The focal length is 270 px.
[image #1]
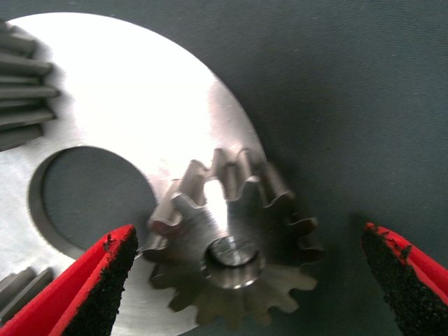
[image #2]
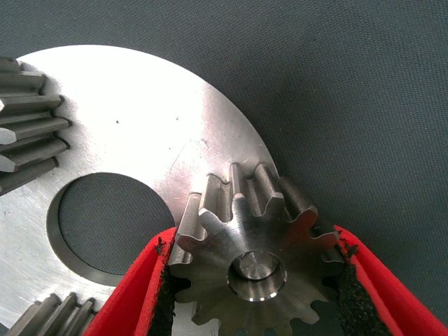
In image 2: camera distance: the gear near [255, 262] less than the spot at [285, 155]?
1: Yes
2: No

1

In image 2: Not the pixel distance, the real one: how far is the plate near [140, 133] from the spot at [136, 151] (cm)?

0.7 cm

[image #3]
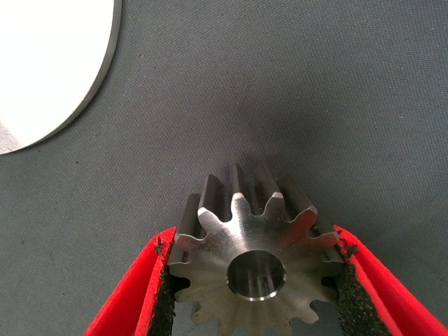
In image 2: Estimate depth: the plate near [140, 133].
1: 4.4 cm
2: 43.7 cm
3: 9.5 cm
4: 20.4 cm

3

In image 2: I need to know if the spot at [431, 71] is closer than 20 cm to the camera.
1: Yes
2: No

1

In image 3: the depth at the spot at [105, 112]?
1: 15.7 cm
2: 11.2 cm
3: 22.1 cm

2

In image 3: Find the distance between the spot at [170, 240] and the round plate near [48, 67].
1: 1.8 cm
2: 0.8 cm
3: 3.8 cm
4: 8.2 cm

4

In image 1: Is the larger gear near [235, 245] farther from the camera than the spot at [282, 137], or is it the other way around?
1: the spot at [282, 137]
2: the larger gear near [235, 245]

1

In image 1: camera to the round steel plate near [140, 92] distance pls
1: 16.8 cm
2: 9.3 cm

2

